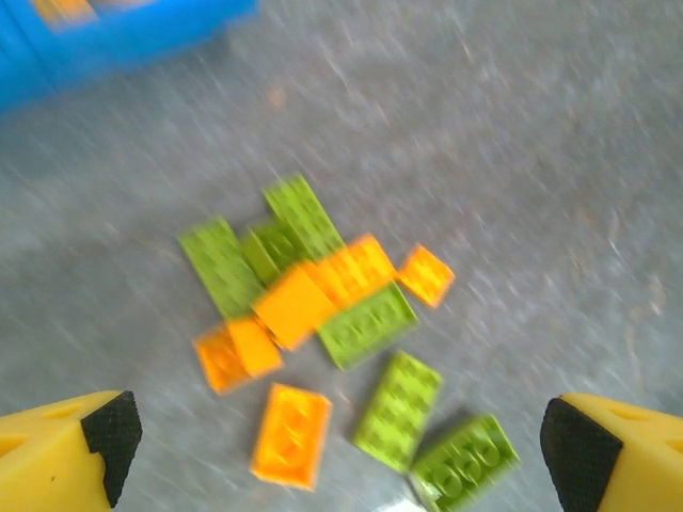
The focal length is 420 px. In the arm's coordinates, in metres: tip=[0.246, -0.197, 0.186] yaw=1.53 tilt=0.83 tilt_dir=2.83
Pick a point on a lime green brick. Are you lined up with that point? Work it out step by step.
Lime green brick: at (364, 330)
Where the gripper would land if lowered straight down: (266, 409)
Error right in the image ≈ 0.062 m
Error up in the image ≈ 0.049 m
Image right, in the arm's axes = (cos(yaw), sin(yaw)) = (cos(1.53), sin(1.53)) = (0.041, 0.999)
Image up, in the arm's axes = (-sin(yaw), cos(yaw)) = (-0.999, 0.041)
Move = error right × image right + error up × image up = 0.062 × (0.041, 0.999) + 0.049 × (-0.999, 0.041) = (-0.046, 0.064) m
Goal = tip + move = (0.246, -0.197) + (-0.046, 0.064) = (0.200, -0.133) m
Length of the move = √((-0.046)² + 0.064²) = 0.079 m
Lined up (within 0.02 m)? 0.079 ≥ 0.02, so no
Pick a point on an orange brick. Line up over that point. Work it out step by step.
Orange brick: at (290, 445)
Where the gripper would land if lowered straight down: (266, 409)
Error right in the image ≈ 0.014 m
Error up in the image ≈ -0.019 m
Image right, in the arm's axes = (cos(yaw), sin(yaw)) = (cos(1.53), sin(1.53)) = (0.041, 0.999)
Image up, in the arm's axes = (-sin(yaw), cos(yaw)) = (-0.999, 0.041)
Move = error right × image right + error up × image up = 0.014 × (0.041, 0.999) + (-0.019) × (-0.999, 0.041) = (0.020, 0.013) m
Goal = tip + move = (0.246, -0.197) + (0.020, 0.013) = (0.266, -0.184) m
Length of the move = √(0.020² + 0.013²) = 0.024 m
Lined up before moving (within 0.02 m)? 0.024 ≥ 0.02, so no
